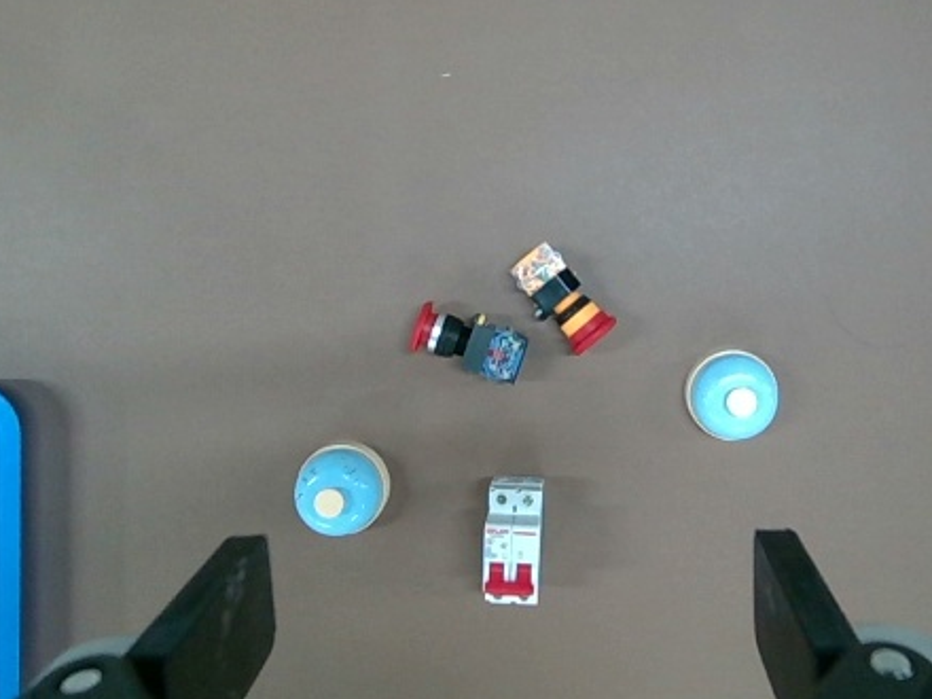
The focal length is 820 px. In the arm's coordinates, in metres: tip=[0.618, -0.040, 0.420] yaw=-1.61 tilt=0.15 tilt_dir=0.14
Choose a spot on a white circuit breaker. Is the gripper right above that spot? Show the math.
White circuit breaker: pixel (511, 547)
Where the gripper would land: (562, 349)
Gap right in the picture ≈ -0.033 m
Gap up in the picture ≈ -0.120 m
Picture right, in the arm's axes = (cos(yaw), sin(yaw)) = (cos(-1.61), sin(-1.61)) = (-0.039, -0.999)
Picture up, in the arm's axes = (-sin(yaw), cos(yaw)) = (0.999, -0.039)
Move = gap right * picture right + gap up * picture up = -0.033 * (-0.039, -0.999) + (-0.120) * (0.999, -0.039) = (-0.119, 0.038) m
Goal = tip + move = (0.618, -0.040) + (-0.119, 0.038) = (0.499, -0.002) m
Distance to move = sqrt((-0.119)^2 + 0.038^2) = 0.125 m
Lined up (within 0.02 m)? 0.125 >= 0.02, so no
